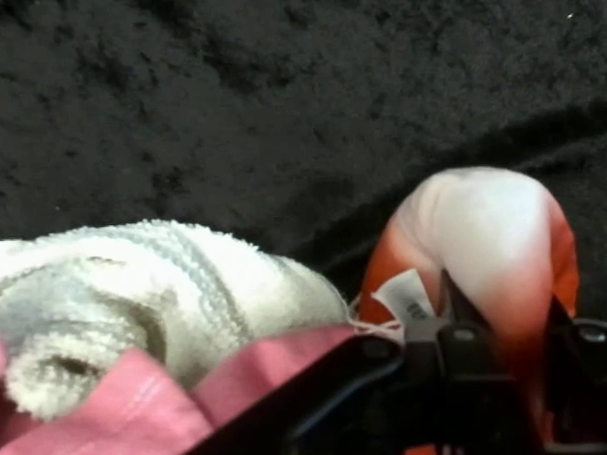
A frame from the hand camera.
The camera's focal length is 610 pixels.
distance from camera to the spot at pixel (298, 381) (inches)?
4.4 inches.

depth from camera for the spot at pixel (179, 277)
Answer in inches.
8.7 inches.

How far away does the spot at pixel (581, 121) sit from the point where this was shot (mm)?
226 millimeters.

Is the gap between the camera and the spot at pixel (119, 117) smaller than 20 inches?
Yes.

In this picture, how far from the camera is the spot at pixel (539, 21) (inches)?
8.5 inches.

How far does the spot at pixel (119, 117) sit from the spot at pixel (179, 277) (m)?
0.063 meters.

